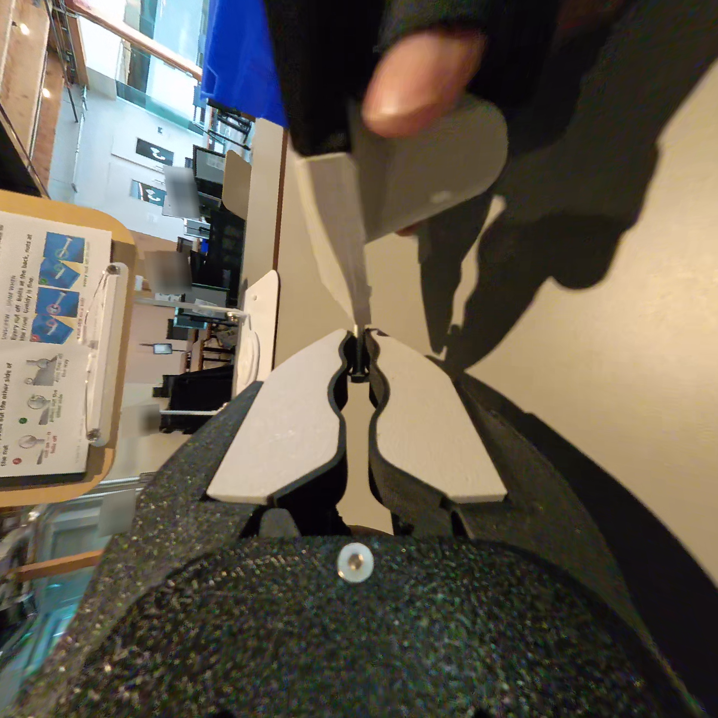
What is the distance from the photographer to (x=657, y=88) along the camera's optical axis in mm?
93

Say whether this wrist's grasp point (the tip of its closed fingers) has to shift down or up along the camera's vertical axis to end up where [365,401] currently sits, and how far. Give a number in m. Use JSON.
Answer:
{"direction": "down", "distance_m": 0.038}

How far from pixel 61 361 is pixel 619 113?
0.494 m

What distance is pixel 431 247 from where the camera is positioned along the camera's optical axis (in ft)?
0.539

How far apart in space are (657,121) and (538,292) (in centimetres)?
5.7

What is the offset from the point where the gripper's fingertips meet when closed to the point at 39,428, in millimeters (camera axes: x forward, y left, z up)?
(184, 348, -86)

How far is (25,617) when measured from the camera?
463.7cm

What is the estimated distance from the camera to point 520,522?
6.0 cm

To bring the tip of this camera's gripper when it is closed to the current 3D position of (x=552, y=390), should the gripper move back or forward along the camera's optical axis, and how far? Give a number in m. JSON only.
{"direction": "back", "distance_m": 0.034}

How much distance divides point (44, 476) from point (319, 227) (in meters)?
0.444

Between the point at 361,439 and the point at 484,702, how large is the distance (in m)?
0.162

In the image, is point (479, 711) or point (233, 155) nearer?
point (479, 711)

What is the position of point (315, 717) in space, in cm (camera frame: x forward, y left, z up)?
(3.6, 0.5, -4.3)

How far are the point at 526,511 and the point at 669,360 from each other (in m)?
0.066

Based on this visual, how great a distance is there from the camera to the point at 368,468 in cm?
18.8

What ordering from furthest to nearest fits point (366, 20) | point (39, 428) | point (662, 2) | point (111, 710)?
point (39, 428) → point (662, 2) → point (366, 20) → point (111, 710)

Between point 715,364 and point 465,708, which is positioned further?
point 715,364

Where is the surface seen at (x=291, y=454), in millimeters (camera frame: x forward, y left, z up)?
(73, 16, -23)

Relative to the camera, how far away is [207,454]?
0.237 feet

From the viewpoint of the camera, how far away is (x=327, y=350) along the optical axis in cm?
11.1

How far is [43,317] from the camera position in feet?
1.101

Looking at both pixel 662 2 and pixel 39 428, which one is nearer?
pixel 662 2

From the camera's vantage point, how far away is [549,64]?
0.121 m

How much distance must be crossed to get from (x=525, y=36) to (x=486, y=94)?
12 millimetres

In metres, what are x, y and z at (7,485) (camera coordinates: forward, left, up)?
(0.318, 0.371, -0.134)

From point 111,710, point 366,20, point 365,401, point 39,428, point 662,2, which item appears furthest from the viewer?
point 39,428

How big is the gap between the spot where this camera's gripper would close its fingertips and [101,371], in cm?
35.4
